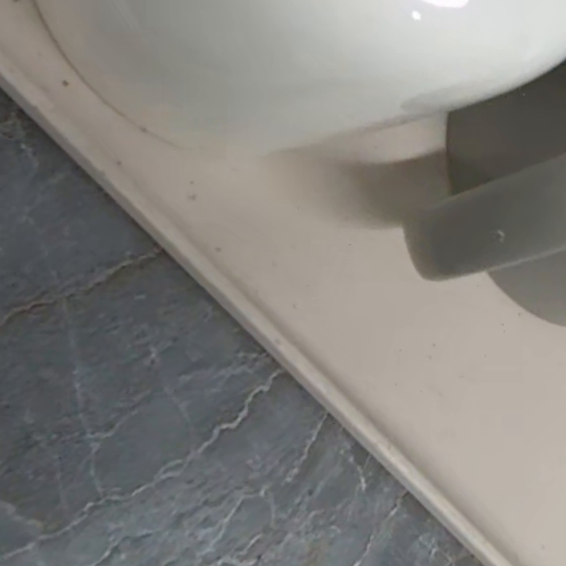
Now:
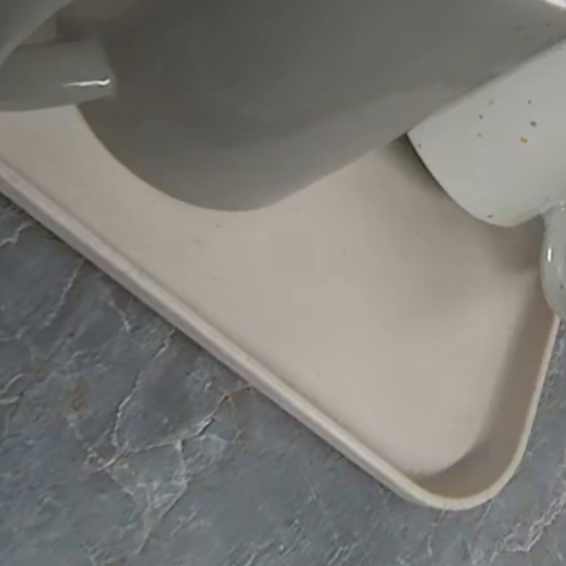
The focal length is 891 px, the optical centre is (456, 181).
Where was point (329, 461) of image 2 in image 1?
out of view
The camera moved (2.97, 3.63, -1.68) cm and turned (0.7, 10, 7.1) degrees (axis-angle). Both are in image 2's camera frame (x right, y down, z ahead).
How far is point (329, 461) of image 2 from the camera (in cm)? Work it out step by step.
In image 1: out of view, so can't triangulate
Estimated depth ≈ 23.0 cm
